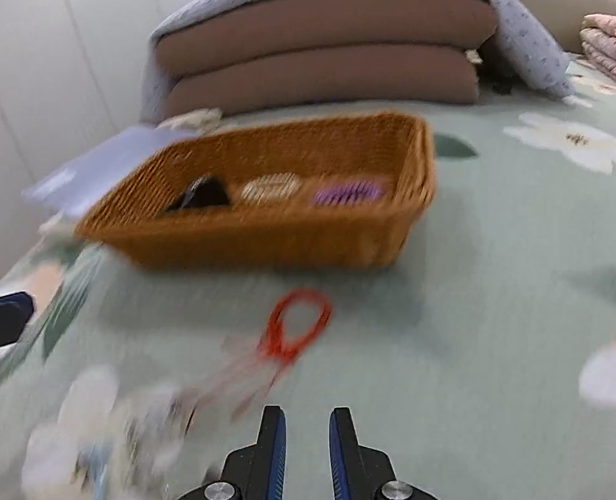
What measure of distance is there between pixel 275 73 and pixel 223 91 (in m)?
0.109

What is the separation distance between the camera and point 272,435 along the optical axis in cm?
8.9

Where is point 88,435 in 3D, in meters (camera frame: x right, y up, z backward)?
(-0.139, -0.109, -0.189)

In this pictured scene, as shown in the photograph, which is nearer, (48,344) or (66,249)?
(48,344)

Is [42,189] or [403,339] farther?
[42,189]

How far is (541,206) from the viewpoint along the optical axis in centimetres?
29.2

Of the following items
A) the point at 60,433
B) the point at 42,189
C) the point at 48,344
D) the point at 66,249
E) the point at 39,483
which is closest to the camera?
the point at 39,483

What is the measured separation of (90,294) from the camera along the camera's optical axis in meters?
0.315

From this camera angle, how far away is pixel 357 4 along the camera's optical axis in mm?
540

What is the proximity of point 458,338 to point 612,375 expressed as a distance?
97 mm

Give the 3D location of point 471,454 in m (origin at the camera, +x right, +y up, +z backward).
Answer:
(0.076, -0.090, -0.144)

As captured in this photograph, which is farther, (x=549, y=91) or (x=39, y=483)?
(x=549, y=91)

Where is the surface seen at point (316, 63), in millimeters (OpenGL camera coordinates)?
(14, 326, -607)

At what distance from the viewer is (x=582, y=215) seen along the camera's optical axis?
274 millimetres

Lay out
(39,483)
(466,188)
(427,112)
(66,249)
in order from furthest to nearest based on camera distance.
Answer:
(427,112) → (66,249) → (466,188) → (39,483)

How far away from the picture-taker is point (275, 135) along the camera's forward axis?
0.377 metres

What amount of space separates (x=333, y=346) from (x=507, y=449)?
112mm

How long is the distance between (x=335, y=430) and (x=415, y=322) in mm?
131

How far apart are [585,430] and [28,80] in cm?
148.8

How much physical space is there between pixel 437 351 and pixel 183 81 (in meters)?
0.743

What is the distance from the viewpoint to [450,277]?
0.791 ft

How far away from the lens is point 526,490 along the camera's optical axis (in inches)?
4.83

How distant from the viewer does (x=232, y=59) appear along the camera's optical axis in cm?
65.1
